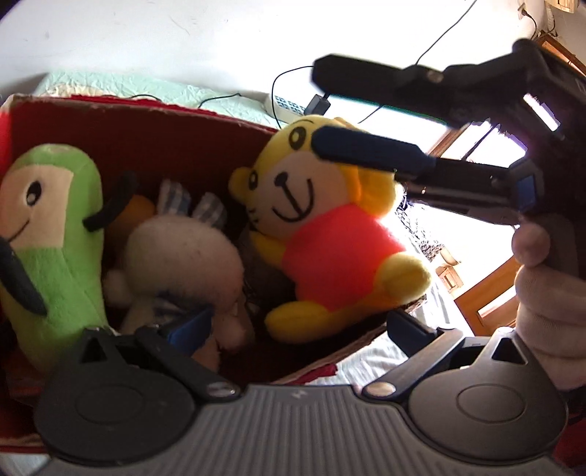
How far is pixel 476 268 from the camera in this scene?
2225mm

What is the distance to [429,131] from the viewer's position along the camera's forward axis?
3.931ft

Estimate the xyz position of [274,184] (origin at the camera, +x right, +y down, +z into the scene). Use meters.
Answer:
(-0.020, -0.042, 0.195)

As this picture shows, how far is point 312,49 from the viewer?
568 millimetres

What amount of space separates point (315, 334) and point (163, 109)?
0.193 m

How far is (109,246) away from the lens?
0.546ft

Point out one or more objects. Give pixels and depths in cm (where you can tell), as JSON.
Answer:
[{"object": "white plush", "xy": [184, 253], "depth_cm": 14.1}, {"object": "red shirt", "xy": [322, 233], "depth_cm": 18.1}, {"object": "red cardboard box", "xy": [154, 125], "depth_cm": 16.1}, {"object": "green plush", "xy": [55, 233]}]

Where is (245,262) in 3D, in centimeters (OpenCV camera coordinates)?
(-4.7, 1.6, 22.7)

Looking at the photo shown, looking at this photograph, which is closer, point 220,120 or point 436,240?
point 220,120

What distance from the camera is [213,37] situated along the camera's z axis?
430 millimetres

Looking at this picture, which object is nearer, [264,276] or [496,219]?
[496,219]

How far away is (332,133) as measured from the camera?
118 mm

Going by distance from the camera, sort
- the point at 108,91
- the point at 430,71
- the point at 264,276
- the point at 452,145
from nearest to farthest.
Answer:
1. the point at 430,71
2. the point at 264,276
3. the point at 108,91
4. the point at 452,145

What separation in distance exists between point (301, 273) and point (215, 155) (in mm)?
120

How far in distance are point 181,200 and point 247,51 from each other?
0.496 m

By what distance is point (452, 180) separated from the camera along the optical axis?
0.393 feet

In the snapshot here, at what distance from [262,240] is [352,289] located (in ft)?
0.281

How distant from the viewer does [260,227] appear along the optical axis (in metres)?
0.215
